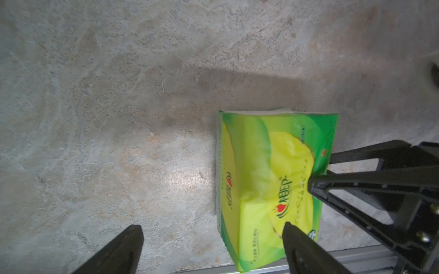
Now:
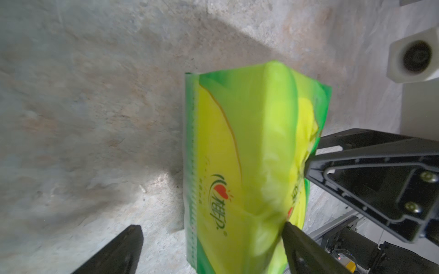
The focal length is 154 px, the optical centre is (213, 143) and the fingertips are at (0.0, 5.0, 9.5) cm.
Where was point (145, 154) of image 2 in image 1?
[201, 153]
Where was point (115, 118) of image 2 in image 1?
[185, 133]
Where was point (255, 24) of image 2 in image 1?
[279, 53]
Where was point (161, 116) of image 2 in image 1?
[210, 129]
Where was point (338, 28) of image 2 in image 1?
[389, 22]
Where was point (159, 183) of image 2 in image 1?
[209, 172]
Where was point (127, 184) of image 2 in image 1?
[191, 171]
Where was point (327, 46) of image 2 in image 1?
[373, 44]
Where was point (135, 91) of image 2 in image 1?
[195, 116]
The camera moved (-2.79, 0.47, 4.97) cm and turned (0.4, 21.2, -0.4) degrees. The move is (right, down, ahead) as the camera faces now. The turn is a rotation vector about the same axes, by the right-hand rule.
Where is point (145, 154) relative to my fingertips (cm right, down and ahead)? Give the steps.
Same point in image 1: (201, 153)
Lens distortion: small
Without the rotation = (201, 153) rotated by (-0.4, -21.2, 0.4) degrees = (139, 155)
Disparity in x = 139 - 145 = -6 px, too small to triangulate
Depth ≈ 10.5 cm
Right of the camera = (x - centre x) * depth / focal length = (145 - 213) * 10.5 / 154 = -4.6 cm
Down from the camera = (y - centre y) * depth / focal length = (154 - 143) * 10.5 / 154 = 0.8 cm
From the fingertips = (right, down, depth) - fingertips = (-4.6, 0.8, 10.5) - (0.0, 5.0, 9.5) = (-4.6, -4.2, 1.0) cm
Would closing now pinch that exact spot? no
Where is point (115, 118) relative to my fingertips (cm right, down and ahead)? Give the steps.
Same point in image 1: (185, 133)
Lens distortion: small
Without the rotation = (185, 133) rotated by (-0.4, -21.2, 0.4) degrees = (119, 132)
Disparity in y = 132 - 118 = 14 px
Pixels from centre = 132 - 143 = -11 px
Depth = (focal length * move down - pixels from centre * move ahead) / disparity = (154 * 0.47 - (-11) * 4.97) / 14 = (72.38 - (-54.67)) / 14 = 127.05 / 14 = 9.1 cm
Right of the camera = (x - centre x) * depth / focal length = (115 - 213) * 9.1 / 154 = -5.8 cm
Down from the camera = (y - centre y) * depth / focal length = (118 - 143) * 9.1 / 154 = -1.5 cm
From the fingertips = (right, down, depth) - fingertips = (-5.8, -1.5, 9.1) - (0.0, 5.0, 9.5) = (-5.8, -6.5, -0.4) cm
Would closing now pinch that exact spot? no
